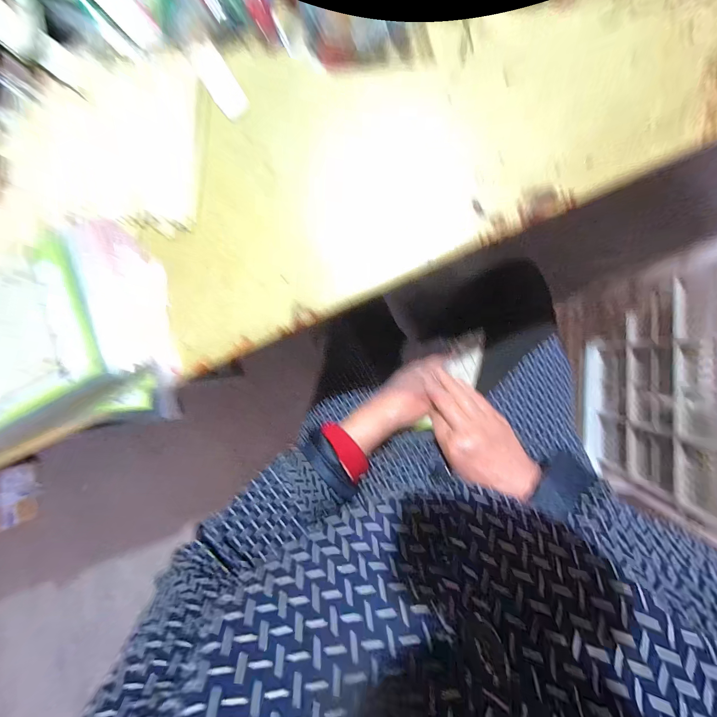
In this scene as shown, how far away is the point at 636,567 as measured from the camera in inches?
9.23

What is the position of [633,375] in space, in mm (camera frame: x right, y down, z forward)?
(455, 29, 502)

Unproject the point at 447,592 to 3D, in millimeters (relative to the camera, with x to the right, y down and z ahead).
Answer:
(44, 117, 151)

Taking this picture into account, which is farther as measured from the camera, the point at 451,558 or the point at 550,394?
the point at 550,394

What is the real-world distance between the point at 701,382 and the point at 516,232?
1.198 feet

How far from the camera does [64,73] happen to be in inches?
12.11

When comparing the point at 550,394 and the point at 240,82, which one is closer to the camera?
the point at 240,82

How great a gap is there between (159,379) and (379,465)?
0.246 meters

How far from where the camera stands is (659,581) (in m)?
0.226

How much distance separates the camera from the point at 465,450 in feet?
0.979

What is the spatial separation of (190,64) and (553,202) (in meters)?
0.363

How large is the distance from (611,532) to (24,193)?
0.635m

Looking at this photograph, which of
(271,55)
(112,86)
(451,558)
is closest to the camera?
(451,558)

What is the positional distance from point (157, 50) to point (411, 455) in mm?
504

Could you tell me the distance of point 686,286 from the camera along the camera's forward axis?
1.323 ft

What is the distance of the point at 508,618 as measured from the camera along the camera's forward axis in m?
0.150

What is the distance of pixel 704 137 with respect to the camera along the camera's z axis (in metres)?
0.222

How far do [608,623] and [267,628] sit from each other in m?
0.163

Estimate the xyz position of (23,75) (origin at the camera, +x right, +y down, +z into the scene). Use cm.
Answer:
(-33.6, -28.4, 30.4)

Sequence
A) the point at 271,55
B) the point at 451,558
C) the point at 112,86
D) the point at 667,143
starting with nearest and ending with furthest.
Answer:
the point at 451,558 → the point at 667,143 → the point at 271,55 → the point at 112,86

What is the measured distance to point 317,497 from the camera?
1.006 feet

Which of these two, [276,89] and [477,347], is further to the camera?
[477,347]

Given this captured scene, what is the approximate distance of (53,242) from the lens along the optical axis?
0.295m
